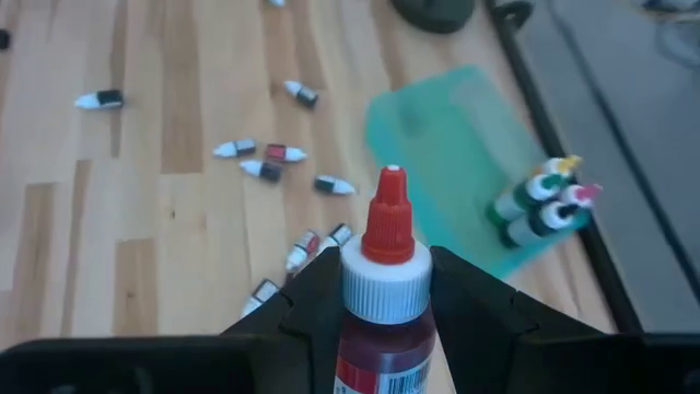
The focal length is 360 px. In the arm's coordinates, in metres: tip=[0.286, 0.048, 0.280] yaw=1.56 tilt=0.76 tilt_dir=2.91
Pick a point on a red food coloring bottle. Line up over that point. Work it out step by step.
Red food coloring bottle: pixel (382, 286)
Going straight down, the gripper lands at: (385, 259)
Gap right in the image ≈ -0.006 m
Gap up in the image ≈ -0.010 m
Image right, in the arm's axes = (cos(yaw), sin(yaw)) = (cos(1.56), sin(1.56)) = (0.011, 1.000)
Image up, in the arm's axes = (-sin(yaw), cos(yaw)) = (-1.000, 0.011)
Move = gap right * image right + gap up * image up = -0.006 * (0.011, 1.000) + (-0.010) * (-1.000, 0.011) = (0.010, -0.006) m
Target = tip + move = (0.286, 0.048) + (0.010, -0.006) = (0.296, 0.042) m
Length of the move = sqrt(0.010^2 + (-0.006)^2) = 0.012 m
Lined up before moving (within 0.02 m)? 0.012 < 0.02, so yes
